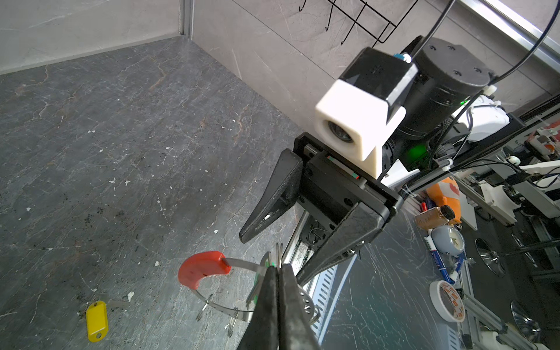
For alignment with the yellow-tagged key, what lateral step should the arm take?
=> left: 269 mm
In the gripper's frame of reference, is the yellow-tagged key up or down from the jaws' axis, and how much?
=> down: 226 mm
